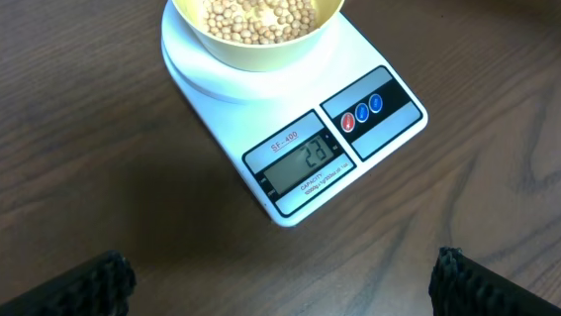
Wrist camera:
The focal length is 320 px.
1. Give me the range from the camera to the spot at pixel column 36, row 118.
about 26.0 centimetres
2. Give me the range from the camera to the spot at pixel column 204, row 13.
about 23.6 centimetres
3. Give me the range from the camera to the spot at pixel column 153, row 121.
about 26.2 centimetres
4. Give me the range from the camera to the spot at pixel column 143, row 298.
about 21.7 centimetres
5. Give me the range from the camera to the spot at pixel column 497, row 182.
about 25.6 centimetres
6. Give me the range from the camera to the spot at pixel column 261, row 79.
about 23.9 centimetres
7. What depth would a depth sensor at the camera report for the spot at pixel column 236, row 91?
about 23.8 centimetres
